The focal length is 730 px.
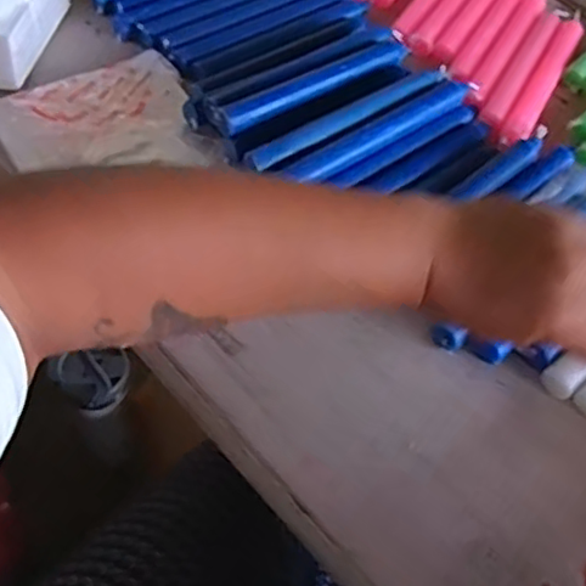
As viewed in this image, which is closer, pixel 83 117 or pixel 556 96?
pixel 83 117

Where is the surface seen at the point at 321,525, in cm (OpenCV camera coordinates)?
(1.7, 13.8, 44.1)

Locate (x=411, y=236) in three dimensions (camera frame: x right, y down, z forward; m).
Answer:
(0.056, -0.027, 0.346)

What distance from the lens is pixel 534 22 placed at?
0.726 m

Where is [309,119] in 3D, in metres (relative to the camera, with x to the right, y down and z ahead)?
(0.013, -0.136, 0.566)

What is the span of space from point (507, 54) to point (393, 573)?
48.6cm

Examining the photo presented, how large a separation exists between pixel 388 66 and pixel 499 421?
12.34 inches

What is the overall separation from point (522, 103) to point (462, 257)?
0.352 m

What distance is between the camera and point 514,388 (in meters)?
0.499

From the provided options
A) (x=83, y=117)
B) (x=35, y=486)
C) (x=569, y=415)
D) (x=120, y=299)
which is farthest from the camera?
(x=35, y=486)

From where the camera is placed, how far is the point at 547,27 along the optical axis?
0.722 m

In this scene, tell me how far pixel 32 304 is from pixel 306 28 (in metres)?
0.477

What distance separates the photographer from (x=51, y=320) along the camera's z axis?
0.292 metres

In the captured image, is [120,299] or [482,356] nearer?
[120,299]

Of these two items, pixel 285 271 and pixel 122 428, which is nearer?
pixel 285 271

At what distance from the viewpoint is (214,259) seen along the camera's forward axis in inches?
12.26

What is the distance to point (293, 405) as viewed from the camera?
0.469 m

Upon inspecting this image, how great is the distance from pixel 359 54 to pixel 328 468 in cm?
36.5

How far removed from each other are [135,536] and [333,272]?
0.328m

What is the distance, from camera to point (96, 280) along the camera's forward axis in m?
0.290

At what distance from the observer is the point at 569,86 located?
68.4 cm

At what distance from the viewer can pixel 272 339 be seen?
0.499 metres

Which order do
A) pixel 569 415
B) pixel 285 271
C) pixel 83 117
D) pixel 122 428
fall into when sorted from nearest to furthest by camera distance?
pixel 285 271 → pixel 569 415 → pixel 83 117 → pixel 122 428
